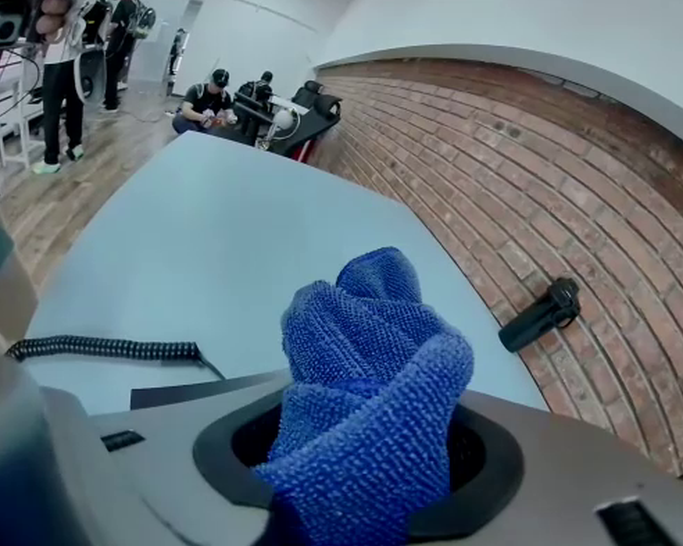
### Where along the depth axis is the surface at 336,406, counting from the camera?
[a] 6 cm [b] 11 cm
a

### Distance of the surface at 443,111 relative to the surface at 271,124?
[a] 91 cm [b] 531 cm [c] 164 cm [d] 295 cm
a

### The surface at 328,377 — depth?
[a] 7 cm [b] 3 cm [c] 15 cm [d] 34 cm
a

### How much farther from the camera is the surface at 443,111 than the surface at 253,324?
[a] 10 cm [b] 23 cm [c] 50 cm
c

